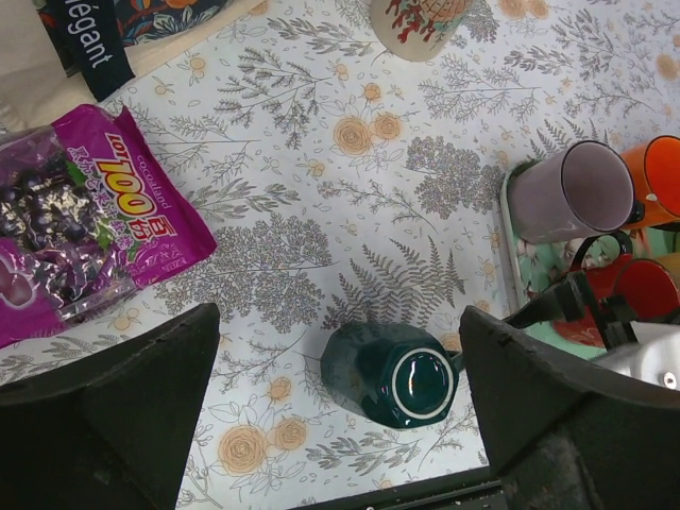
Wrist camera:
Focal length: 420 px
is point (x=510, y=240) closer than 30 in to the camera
Yes.
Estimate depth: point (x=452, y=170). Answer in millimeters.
442 mm.
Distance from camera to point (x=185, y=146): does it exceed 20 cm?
Yes.
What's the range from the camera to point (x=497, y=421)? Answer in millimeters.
Its depth is about 111 mm.
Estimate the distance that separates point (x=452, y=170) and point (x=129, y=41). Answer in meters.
Just about 0.320 m.
